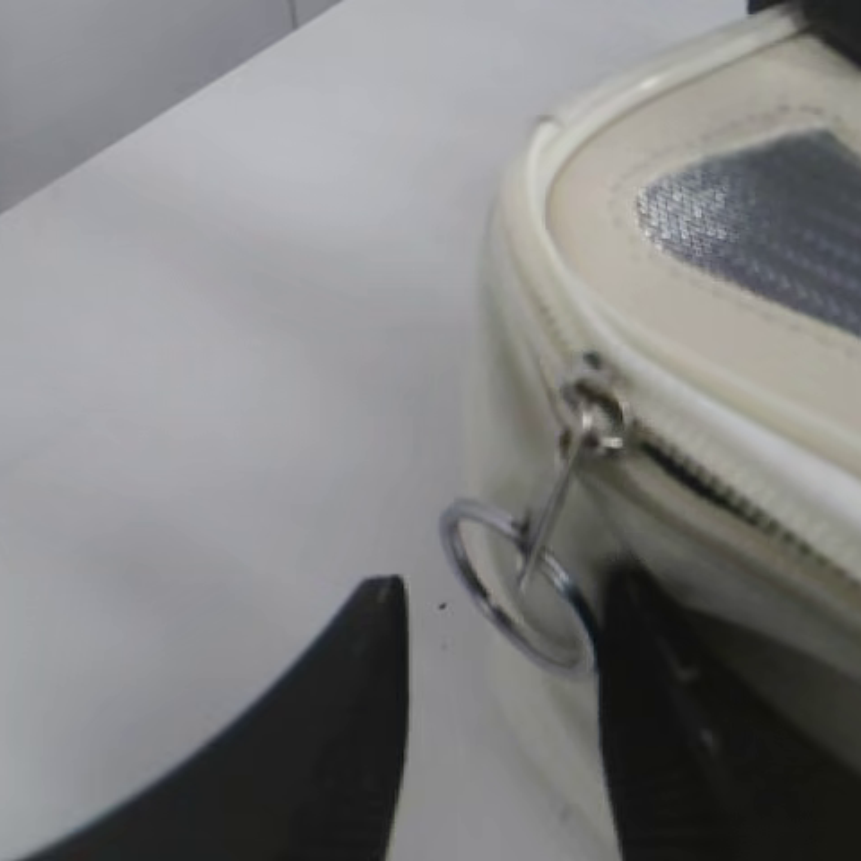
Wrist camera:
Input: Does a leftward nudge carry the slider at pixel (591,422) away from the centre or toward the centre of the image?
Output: toward the centre
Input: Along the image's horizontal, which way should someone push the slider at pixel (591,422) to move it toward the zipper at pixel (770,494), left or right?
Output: right
